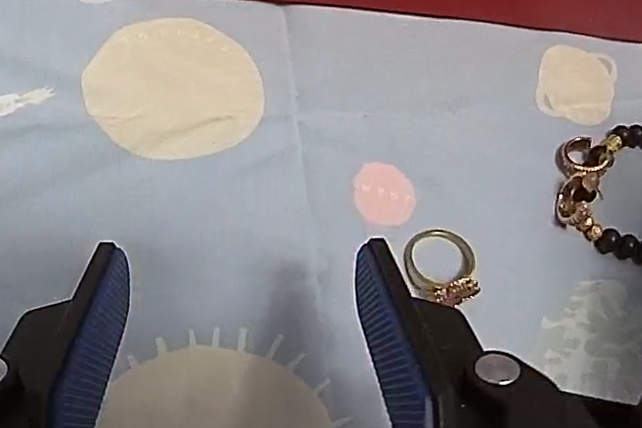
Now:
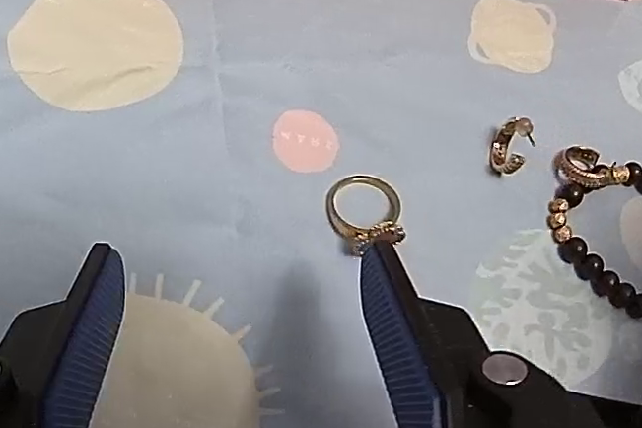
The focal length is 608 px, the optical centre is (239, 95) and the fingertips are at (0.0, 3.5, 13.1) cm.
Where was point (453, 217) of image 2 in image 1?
[522, 270]
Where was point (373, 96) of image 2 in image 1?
[447, 147]
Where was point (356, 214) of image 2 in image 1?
[433, 268]
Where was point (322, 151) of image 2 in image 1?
[401, 204]
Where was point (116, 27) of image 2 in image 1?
[195, 72]
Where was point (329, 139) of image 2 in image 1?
[407, 192]
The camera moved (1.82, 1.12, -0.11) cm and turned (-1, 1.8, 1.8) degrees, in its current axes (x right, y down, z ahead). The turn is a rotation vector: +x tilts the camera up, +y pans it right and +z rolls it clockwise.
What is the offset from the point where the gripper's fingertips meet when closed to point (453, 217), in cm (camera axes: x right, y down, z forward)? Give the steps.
Same point in image 1: (522, 270)
Lens distortion: too large to triangulate
Depth by eye ≈ 16.6 cm
Right of the camera ≈ 6.2 cm
Down from the camera ≈ 3.5 cm
From the fingertips = (right, down, depth) - fingertips = (6.2, 3.5, 16.6) - (0.0, 3.5, 13.1) = (6.2, 0.0, 3.5) cm
Between the fingers? no
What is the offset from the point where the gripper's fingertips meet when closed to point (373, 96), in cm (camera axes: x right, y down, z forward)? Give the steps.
Same point in image 1: (447, 147)
Lens distortion: too large to triangulate
Depth by eye ≈ 18.3 cm
Right of the camera = (x - centre x) · depth / focal length = (373 - 239) · 18.3 / 608 = 4.0 cm
Down from the camera = (y - centre y) · depth / focal length = (96 - 95) · 18.3 / 608 = 0.0 cm
From the fingertips = (right, down, depth) - fingertips = (4.0, 0.0, 18.3) - (0.0, 3.5, 13.1) = (4.0, -3.5, 5.2) cm
Between the fingers? no
